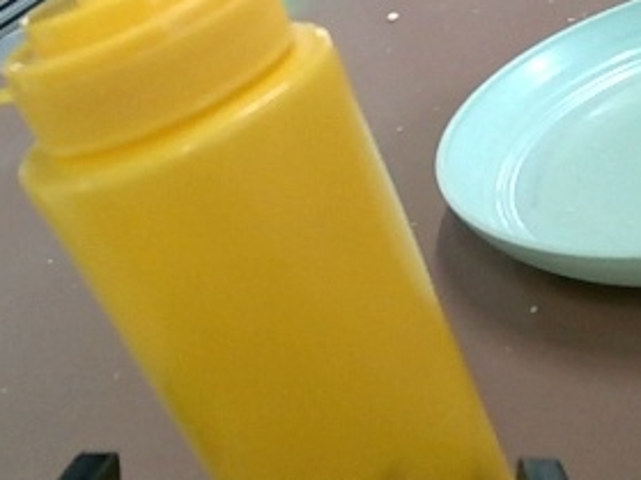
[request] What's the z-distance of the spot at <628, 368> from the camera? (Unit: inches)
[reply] 9 inches
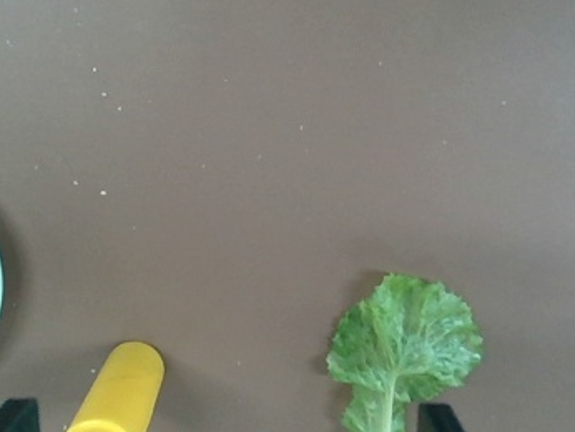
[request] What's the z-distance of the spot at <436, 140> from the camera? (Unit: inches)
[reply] 20 inches
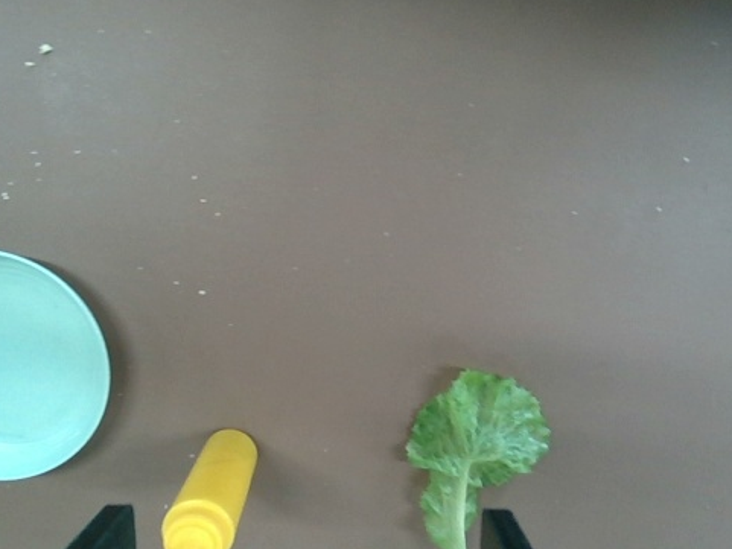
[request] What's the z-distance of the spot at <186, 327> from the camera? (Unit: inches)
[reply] 20 inches
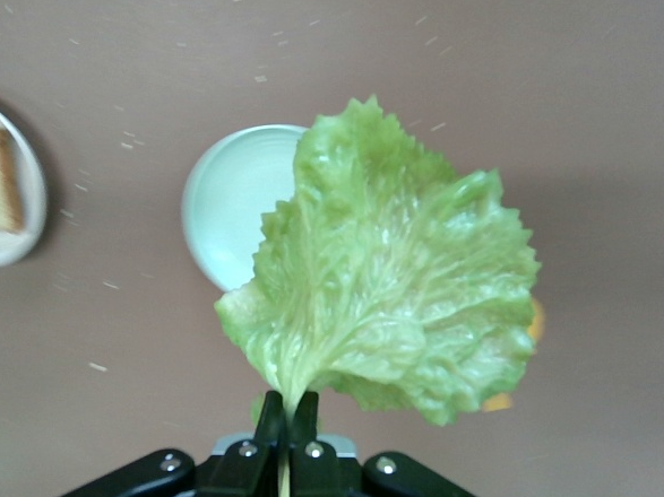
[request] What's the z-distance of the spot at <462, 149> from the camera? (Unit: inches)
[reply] 17 inches
